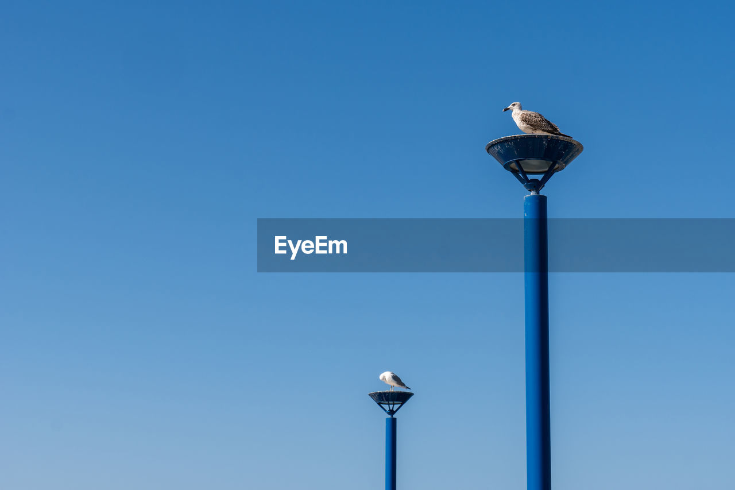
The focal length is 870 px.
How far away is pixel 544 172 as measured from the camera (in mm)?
14156

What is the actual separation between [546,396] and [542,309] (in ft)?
4.27

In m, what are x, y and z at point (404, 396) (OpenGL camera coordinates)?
(1.26, -5.13, -29.58)

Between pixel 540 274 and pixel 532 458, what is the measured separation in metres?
2.74

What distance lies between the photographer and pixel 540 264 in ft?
44.0

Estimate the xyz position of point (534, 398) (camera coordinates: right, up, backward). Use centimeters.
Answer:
(247, -227, -1293)

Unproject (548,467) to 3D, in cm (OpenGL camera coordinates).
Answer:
(264, -324, -1272)

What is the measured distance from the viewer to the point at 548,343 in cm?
1318

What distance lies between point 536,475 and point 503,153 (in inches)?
198

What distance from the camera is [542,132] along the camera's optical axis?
548 inches

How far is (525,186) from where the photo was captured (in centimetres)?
1419

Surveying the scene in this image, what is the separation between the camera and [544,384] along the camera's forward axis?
1302 centimetres

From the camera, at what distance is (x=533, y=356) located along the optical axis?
42.8 ft

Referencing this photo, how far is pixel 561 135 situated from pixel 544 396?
13.4ft

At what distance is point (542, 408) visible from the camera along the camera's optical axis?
12852 millimetres

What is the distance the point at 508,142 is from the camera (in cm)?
1387
